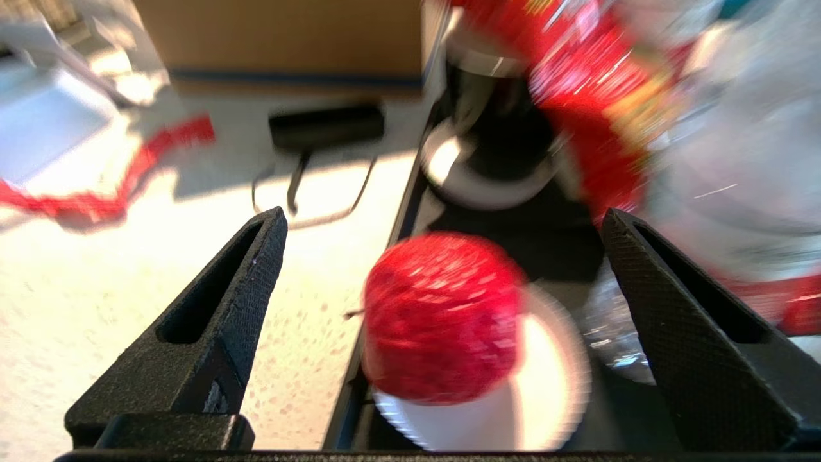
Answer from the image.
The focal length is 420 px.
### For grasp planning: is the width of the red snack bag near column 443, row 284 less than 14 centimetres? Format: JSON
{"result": true}

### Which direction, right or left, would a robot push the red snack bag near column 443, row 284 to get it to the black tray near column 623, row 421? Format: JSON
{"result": "right"}

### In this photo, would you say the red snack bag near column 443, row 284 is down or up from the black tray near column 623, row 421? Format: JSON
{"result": "up"}

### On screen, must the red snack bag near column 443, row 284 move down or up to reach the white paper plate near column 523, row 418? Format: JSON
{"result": "down"}

